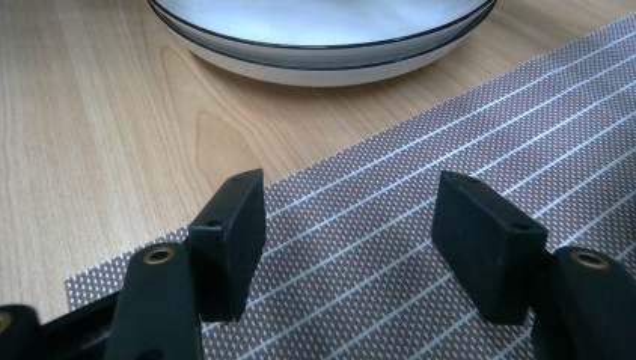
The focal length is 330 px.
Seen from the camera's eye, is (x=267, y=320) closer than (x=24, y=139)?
Yes

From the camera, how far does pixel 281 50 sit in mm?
117

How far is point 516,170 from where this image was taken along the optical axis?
134mm

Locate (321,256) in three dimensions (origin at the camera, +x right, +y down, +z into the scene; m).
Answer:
(0.001, 0.027, 0.113)

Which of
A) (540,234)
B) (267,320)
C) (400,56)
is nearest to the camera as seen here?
(540,234)

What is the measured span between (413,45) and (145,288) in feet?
0.382

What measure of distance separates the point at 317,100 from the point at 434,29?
6.0 cm

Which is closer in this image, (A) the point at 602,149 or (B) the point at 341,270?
(B) the point at 341,270

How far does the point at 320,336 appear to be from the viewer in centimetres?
9.9

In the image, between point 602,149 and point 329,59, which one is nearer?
point 329,59

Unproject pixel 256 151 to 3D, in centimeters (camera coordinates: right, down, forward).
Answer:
(-2.6, -1.2, 14.0)

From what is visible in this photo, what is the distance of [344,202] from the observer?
4.94 inches

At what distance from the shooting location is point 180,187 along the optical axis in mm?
129

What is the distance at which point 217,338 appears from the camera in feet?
0.323

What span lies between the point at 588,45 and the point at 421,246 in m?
0.166

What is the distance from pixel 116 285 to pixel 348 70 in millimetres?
111

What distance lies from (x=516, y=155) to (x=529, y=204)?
2.4 cm

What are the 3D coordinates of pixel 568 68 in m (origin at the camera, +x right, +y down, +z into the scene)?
(0.132, -0.059, 0.172)

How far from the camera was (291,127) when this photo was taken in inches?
5.83

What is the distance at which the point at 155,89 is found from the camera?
0.162m

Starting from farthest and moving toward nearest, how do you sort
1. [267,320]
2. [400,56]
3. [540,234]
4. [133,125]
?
[133,125] > [400,56] > [267,320] > [540,234]

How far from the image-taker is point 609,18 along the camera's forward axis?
0.654 ft

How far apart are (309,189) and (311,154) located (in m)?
0.018
